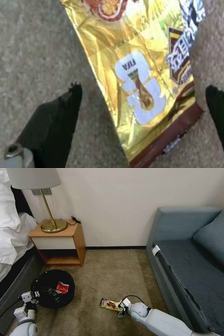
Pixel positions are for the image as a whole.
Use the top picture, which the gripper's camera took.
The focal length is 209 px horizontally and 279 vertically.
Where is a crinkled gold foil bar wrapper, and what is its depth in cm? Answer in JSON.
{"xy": [134, 52], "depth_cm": 11.6}
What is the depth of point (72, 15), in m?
0.113
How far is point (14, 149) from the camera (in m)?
0.080
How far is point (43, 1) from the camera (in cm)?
12.8
